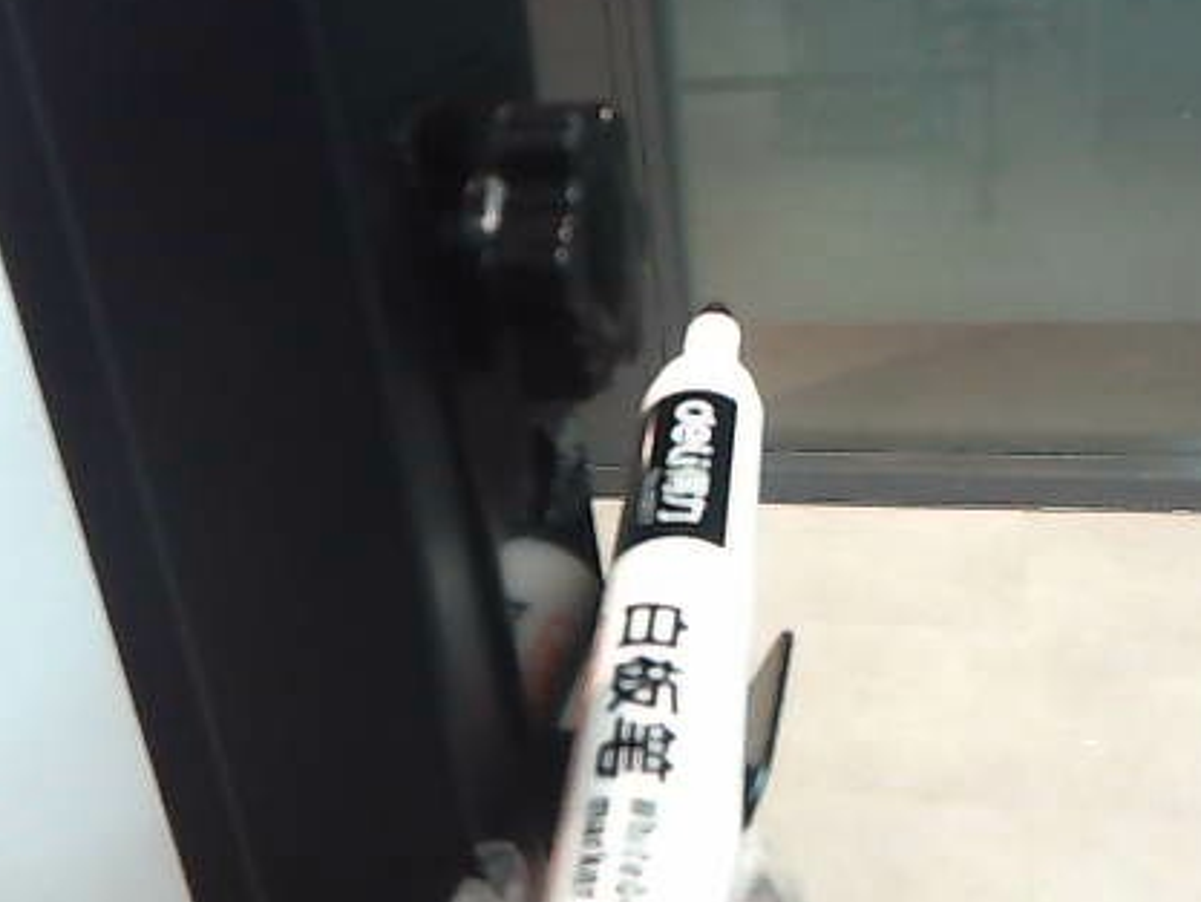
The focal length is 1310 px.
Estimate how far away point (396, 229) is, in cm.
9.3
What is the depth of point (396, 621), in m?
0.104
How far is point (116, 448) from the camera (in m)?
0.101
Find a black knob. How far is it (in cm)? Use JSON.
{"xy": [545, 206], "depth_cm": 9.9}
